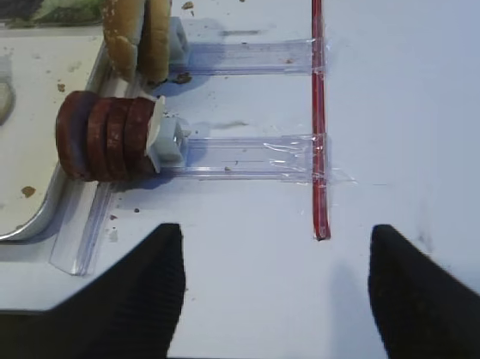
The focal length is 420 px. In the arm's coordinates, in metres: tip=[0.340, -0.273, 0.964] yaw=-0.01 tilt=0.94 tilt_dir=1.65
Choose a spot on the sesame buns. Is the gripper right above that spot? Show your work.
Sesame buns: pixel (136, 21)
Where the gripper would land: (306, 336)
Gap right in the picture: about -0.109 m
Gap up in the picture: about 0.196 m
Picture right, in the arm's axes = (cos(yaw), sin(yaw)) = (cos(-0.01), sin(-0.01)) = (1.000, -0.010)
Picture up, in the arm's axes = (-sin(yaw), cos(yaw)) = (0.010, 1.000)
Move = gap right * picture right + gap up * picture up = -0.109 * (1.000, -0.010) + 0.196 * (0.010, 1.000) = (-0.107, 0.197) m
Goal = tip + move = (0.340, -0.273) + (-0.107, 0.197) = (0.233, -0.076) m
Length of the move = sqrt((-0.107)^2 + 0.197^2) = 0.224 m
Lined up (within 0.02 m)? 0.224 >= 0.02, so no
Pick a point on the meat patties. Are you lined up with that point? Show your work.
Meat patties: pixel (103, 136)
Where the gripper would land: (306, 336)
Gap right in the picture: about -0.129 m
Gap up in the picture: about 0.118 m
Picture right, in the arm's axes = (cos(yaw), sin(yaw)) = (cos(-0.01), sin(-0.01)) = (1.000, -0.010)
Picture up, in the arm's axes = (-sin(yaw), cos(yaw)) = (0.010, 1.000)
Move = gap right * picture right + gap up * picture up = -0.129 * (1.000, -0.010) + 0.118 * (0.010, 1.000) = (-0.128, 0.119) m
Goal = tip + move = (0.340, -0.273) + (-0.128, 0.119) = (0.212, -0.154) m
Length of the move = sqrt((-0.128)^2 + 0.119^2) = 0.175 m
Lined up (within 0.02 m)? 0.175 >= 0.02, so no
